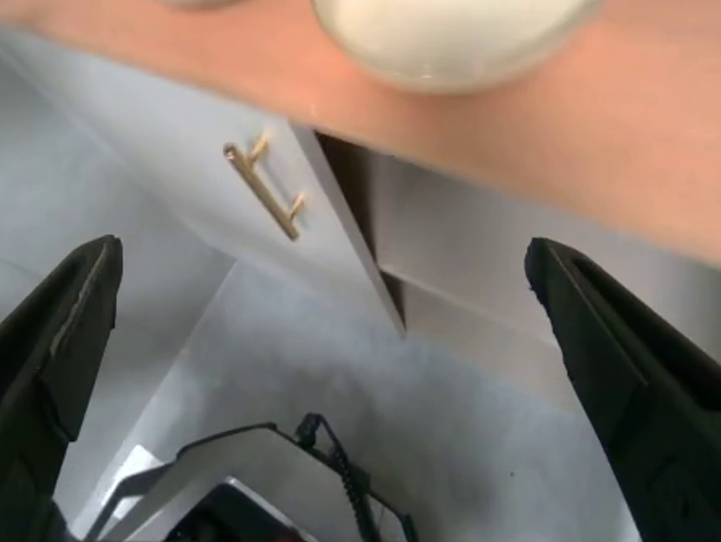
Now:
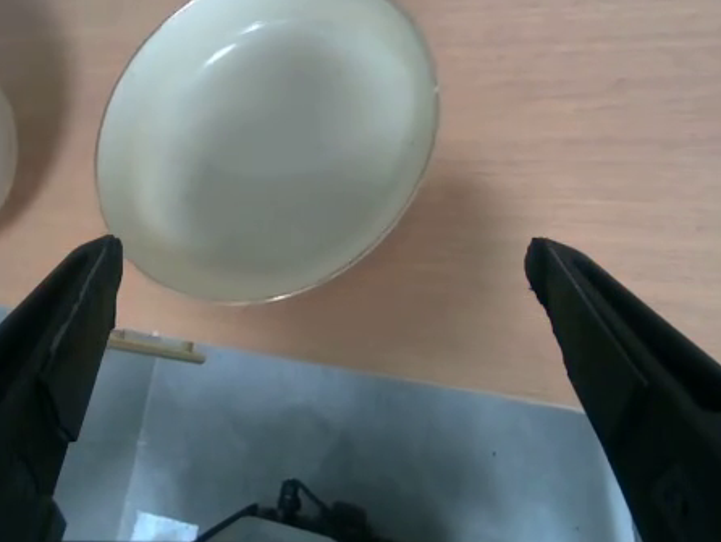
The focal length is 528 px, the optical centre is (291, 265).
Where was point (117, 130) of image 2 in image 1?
out of view
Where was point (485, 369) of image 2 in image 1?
[590, 198]
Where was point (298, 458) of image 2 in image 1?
[322, 412]
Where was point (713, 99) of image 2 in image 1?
out of view
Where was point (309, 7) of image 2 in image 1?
out of view
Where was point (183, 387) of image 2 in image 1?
[239, 314]
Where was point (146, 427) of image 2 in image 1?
[193, 339]
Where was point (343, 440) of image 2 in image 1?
[370, 410]
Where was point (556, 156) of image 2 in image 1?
[714, 53]
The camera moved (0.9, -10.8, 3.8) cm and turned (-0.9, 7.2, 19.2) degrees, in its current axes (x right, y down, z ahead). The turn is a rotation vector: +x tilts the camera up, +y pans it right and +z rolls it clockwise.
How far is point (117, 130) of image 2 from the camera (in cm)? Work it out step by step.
Match in image 1: out of view, so can't triangulate
Depth by eye ≈ 26.0 cm
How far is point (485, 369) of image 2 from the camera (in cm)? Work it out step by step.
Match in image 1: (590, 198)
Lens distortion: small
With the camera's turn undone = (590, 198) rotated by (0.9, -7.2, -19.2) degrees = (473, 115)
Disparity in y = 115 - 369 = -254 px
Pixels from centre = 115 - 265 = -150 px
Depth = (focal length · move down - pixels from centre · move ahead) / disparity = (528 · (-10.8) - (-150) · 3.8) / (-254) = (-5702.4 - (-570)) / (-254) = -5132.4 / (-254) = 20.2 cm
